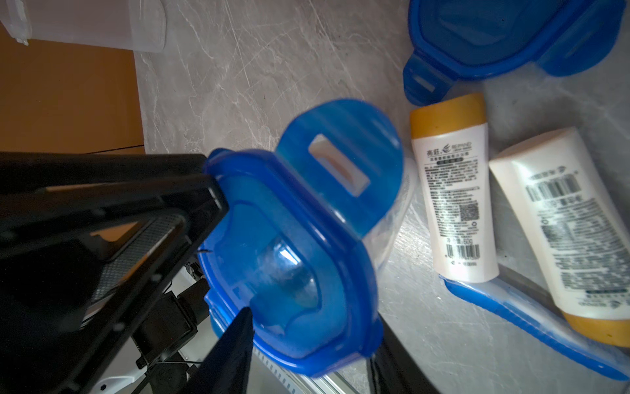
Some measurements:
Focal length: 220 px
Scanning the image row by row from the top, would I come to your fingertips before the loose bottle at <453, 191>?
No
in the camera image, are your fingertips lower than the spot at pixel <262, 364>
No
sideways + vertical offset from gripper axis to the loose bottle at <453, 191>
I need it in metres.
Right: 0.095 m / up: 0.023 m
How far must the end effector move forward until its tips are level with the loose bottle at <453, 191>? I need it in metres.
0.069 m
